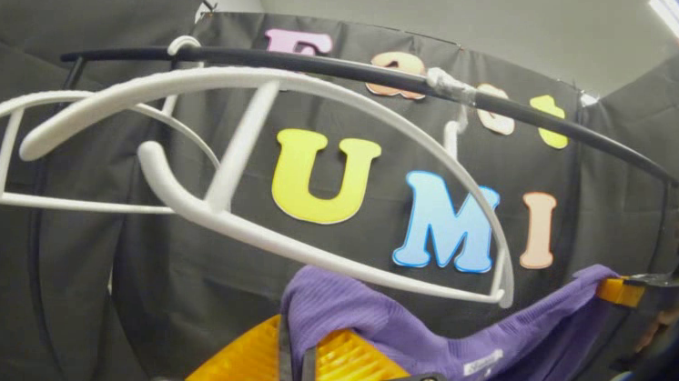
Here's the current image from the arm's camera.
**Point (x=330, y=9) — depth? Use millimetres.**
About 2067 mm.

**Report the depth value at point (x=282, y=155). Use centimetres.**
That's 89.1 cm.

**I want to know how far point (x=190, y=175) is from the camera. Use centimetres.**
The depth is 83.5 cm.

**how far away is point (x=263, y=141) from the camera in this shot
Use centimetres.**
Point (x=263, y=141) sits about 90.2 cm away.

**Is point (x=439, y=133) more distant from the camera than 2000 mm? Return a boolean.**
false

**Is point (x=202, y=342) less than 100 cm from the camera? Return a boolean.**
true

